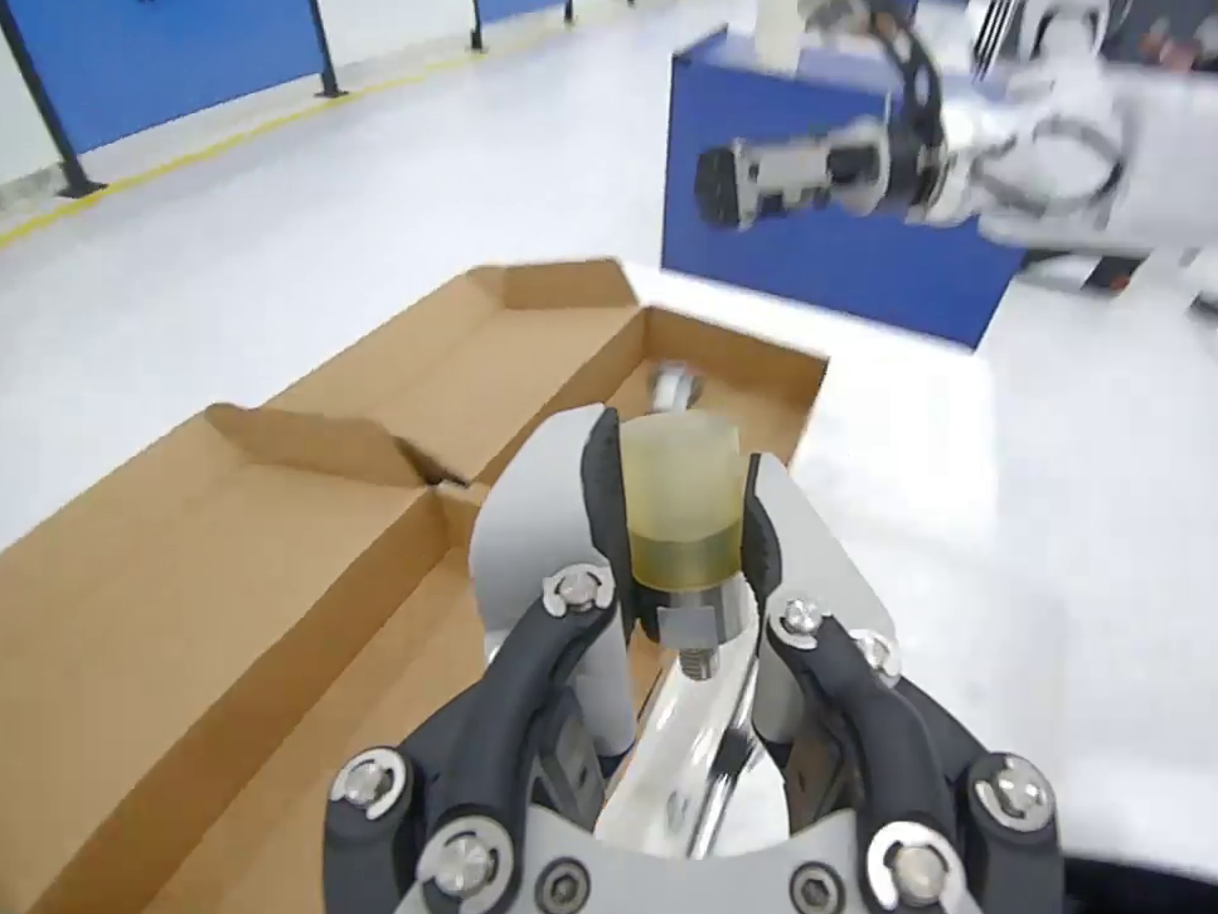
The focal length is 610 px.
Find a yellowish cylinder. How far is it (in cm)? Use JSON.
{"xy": [682, 463], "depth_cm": 12.3}
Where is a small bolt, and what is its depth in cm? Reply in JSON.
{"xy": [462, 870], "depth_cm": 5.8}
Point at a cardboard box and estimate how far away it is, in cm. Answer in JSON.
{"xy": [132, 717], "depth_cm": 31.5}
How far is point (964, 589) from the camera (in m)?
0.51
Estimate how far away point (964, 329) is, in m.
1.10
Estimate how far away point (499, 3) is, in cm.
404.8
